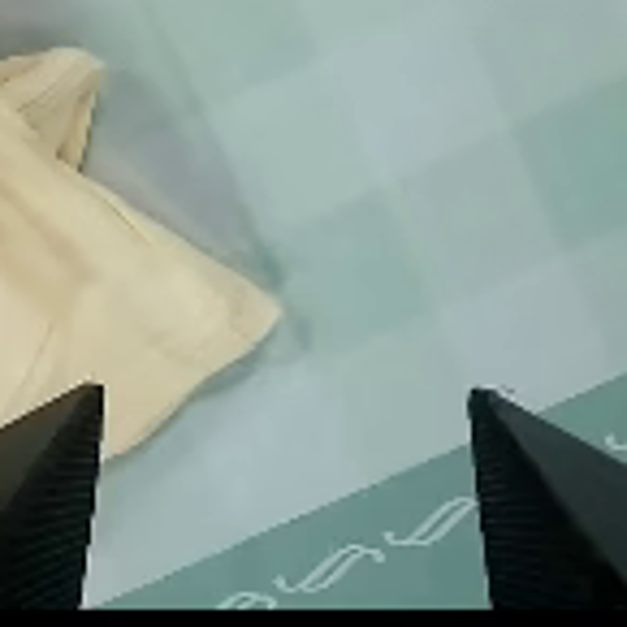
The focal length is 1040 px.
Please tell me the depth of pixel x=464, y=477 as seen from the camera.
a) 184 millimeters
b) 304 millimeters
b
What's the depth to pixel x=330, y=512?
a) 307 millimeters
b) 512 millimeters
a
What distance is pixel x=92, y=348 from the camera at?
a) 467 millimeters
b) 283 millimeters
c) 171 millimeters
b
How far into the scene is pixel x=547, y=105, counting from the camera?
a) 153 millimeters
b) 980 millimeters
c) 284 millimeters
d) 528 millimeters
c
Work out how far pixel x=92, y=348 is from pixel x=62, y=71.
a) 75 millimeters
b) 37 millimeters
a
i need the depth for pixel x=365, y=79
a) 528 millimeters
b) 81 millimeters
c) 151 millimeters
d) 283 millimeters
d
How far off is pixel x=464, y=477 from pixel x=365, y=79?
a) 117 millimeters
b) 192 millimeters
a
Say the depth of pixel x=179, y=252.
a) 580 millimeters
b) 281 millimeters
b
